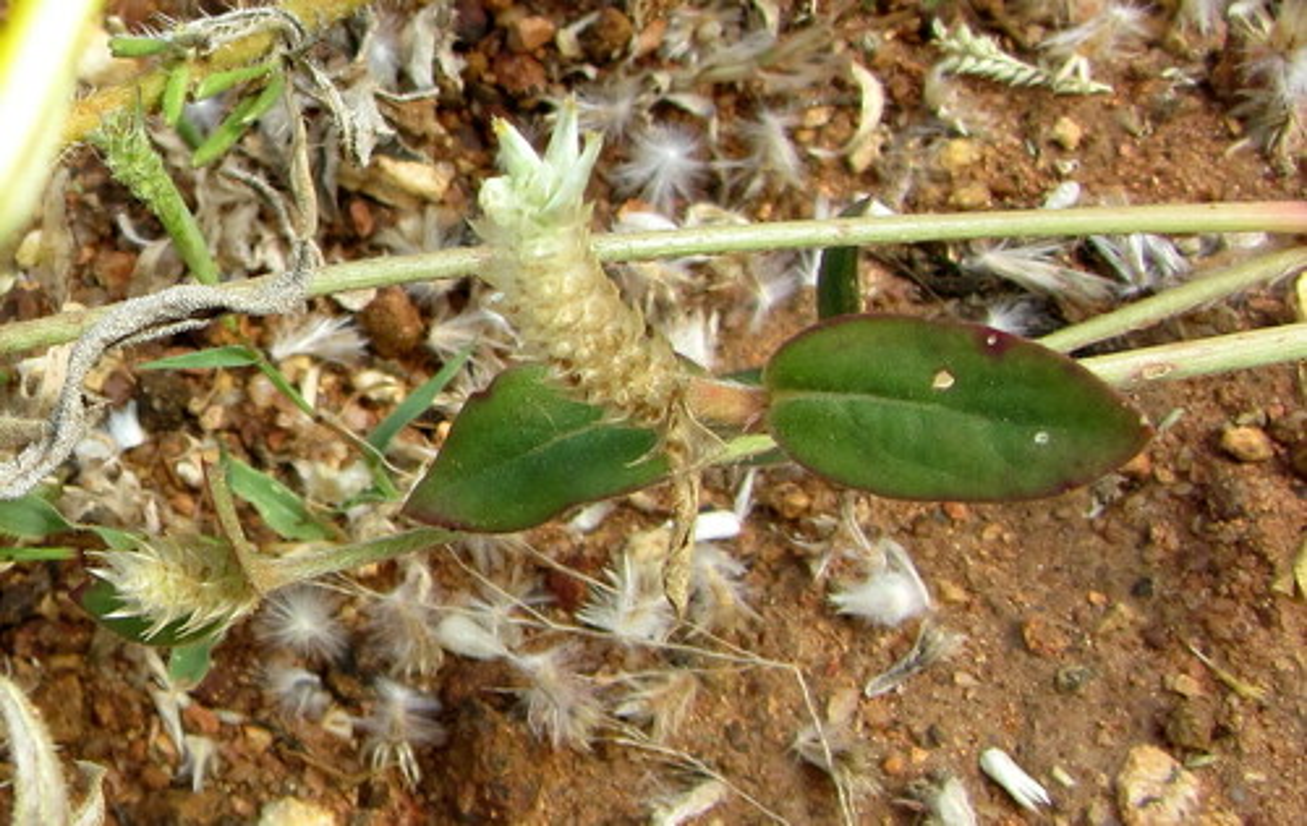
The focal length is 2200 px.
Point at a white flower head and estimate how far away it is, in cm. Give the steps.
Pixel: (179, 584)
Opposite edges: (92, 571), (257, 594)
Size in pixels = √((257 - 92)² + (594 - 571)²) = 167 px
Physical size ≈ 1.3 cm
Depth = focal length · physical size / size in pixels = 2200 · 1.3 / 167 = 17.1 cm
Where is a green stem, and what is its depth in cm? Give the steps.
Pixel: (348, 558)
Opposite edges: (260, 576), (461, 534)
Size in pixels = √((461 - 260)² + (576 - 534)²) = 205 px
Physical size ≈ 1.6 cm
Depth = focal length · physical size / size in pixels = 2200 · 1.6 / 205 = 17.2 cm
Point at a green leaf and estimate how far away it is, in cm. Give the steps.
Pixel: (944, 411)
Opposite edges: (764, 382), (1146, 437)
Size in pixels = √((1146 - 764)² + (437 - 382)²) = 386 px
Physical size ≈ 2.7 cm
Depth = focal length · physical size / size in pixels = 2200 · 2.7 / 386 = 15.4 cm
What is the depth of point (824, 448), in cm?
15.7
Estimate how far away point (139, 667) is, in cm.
20.1
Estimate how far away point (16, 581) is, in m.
0.203
